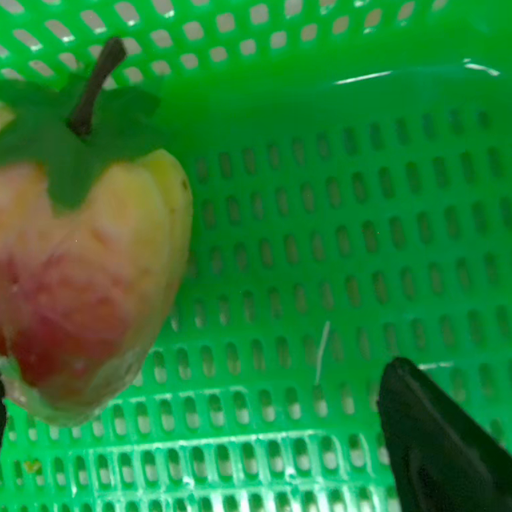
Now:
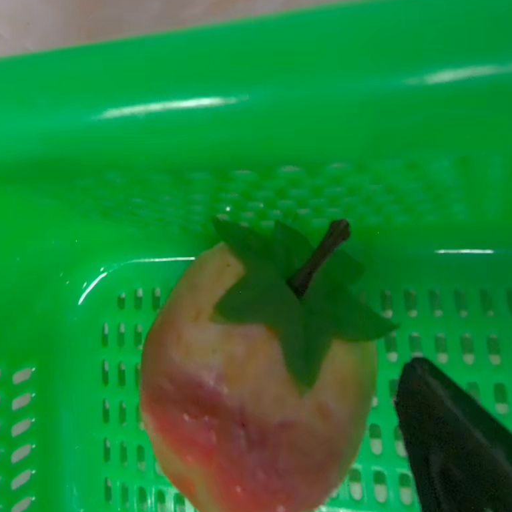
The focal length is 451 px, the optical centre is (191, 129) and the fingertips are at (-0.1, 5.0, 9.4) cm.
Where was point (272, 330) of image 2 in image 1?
[40, 167]
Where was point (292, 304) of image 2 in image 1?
[68, 140]
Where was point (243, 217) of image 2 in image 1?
[32, 79]
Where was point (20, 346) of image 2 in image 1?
out of view
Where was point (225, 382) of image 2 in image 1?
out of view
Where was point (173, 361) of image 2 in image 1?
out of view
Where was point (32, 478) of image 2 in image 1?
out of view
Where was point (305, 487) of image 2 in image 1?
[96, 329]
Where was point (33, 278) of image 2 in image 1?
out of view
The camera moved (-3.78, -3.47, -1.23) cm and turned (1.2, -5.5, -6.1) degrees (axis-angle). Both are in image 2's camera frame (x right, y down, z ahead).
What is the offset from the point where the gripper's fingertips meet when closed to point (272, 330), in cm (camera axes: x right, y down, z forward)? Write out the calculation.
In image 1: (40, 167)
Lens distortion: small
Corrected for the turn = (40, 167) rotated by (-1.2, 5.5, 6.1) degrees = (83, 162)
Disparity in x = 83 - 272 = -189 px
Pixels from centre = 83 - 191 = -108 px
Depth = (focal length * move right - pixels from centre * move ahead) / disparity = (451 * (-3.78) - (-108) * (-1.23)) / (-189) = (-1704.78 - 132.84) / (-189) = -1837.62 / (-189) = 9.7 cm
Right of the camera ~ 1.8 cm
Down from the camera ~ 4.1 cm
Offset = (right, down, depth) - fingertips = (1.8, 4.1, 9.7) - (-0.1, 5.0, 9.4) = (1.9, -0.9, 0.3) cm
Between the fingers? maybe
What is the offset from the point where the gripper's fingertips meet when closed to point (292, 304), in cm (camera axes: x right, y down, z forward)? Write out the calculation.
In image 1: (68, 140)
Lens distortion: small
Corrected for the turn = (68, 140) rotated by (-1.2, 5.5, 6.1) degrees = (112, 139)
Disparity in x = 112 - 292 = -180 px
Pixels from centre = 112 - 191 = -79 px
Depth = (focal length * move right - pixels from centre * move ahead) / disparity = (451 * (-3.78) - (-79) * (-1.23)) / (-180) = (-1704.78 - 97.17) / (-180) = -1801.95 / (-180) = 10.0 cm
Right of the camera ~ 2.3 cm
Down from the camera ~ 3.6 cm
Offset = (right, down, depth) - fingertips = (2.3, 3.6, 10.0) - (-0.1, 5.0, 9.4) = (2.4, -1.4, 0.6) cm
Between the fingers? maybe
